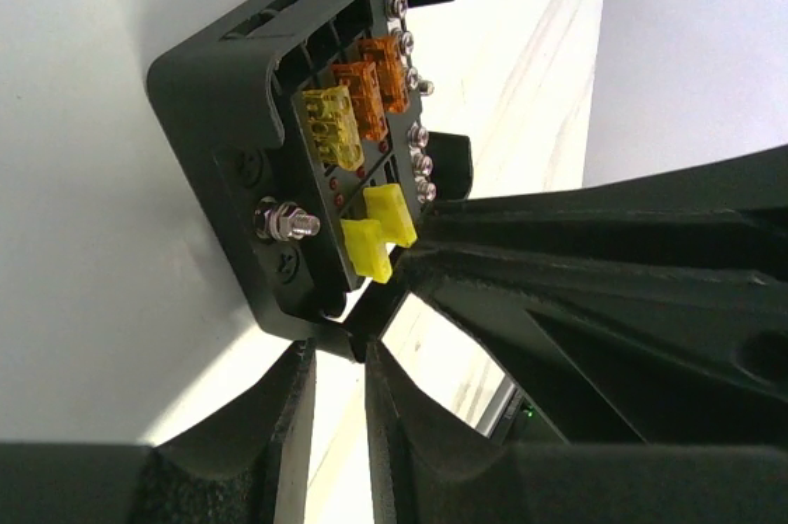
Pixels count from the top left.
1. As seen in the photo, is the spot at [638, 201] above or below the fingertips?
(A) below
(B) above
(B)
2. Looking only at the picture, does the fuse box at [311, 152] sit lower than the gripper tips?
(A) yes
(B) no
(B)
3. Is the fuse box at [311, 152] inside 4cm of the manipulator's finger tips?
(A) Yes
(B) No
(B)
